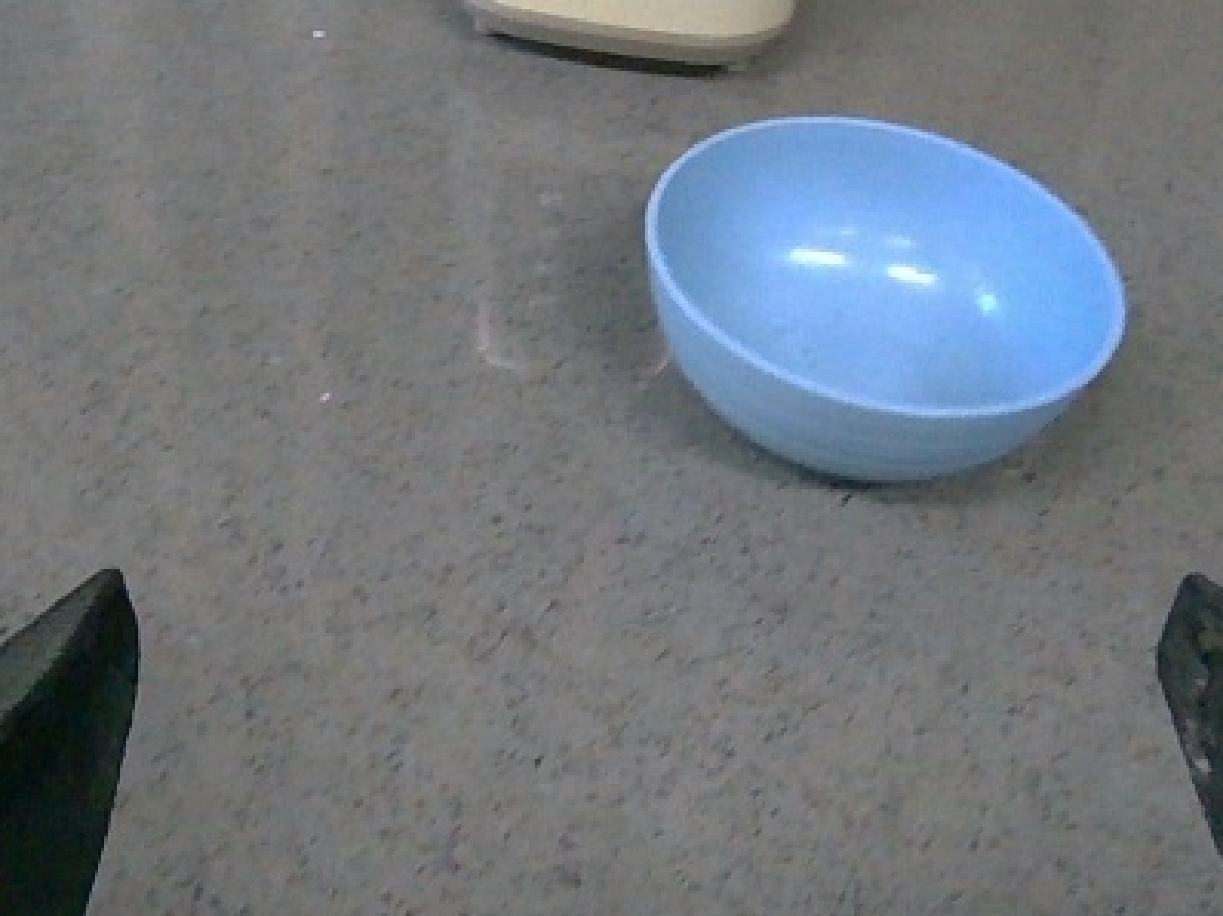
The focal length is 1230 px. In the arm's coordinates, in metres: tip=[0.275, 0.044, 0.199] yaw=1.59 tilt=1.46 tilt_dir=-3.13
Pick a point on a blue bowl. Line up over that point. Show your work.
Blue bowl: pixel (874, 293)
Going straight down, the gripper lands: below the picture
Error right in the picture ≈ 0.116 m
Error up in the picture ≈ 0.269 m
Picture right, in the arm's axes = (cos(yaw), sin(yaw)) = (cos(1.59), sin(1.59)) = (-0.019, 1.000)
Picture up, in the arm's axes = (-sin(yaw), cos(yaw)) = (-1.000, -0.019)
Move = error right × picture right + error up × picture up = 0.116 × (-0.019, 1.000) + 0.269 × (-1.000, -0.019) = (-0.271, 0.111) m
Target = tip + move = (0.275, 0.044) + (-0.271, 0.111) = (0.004, 0.155) m
Length of the move = √((-0.271)² + 0.111²) = 0.293 m
Lined up before moving (within 0.02 m)? 0.293 ≥ 0.02, so no
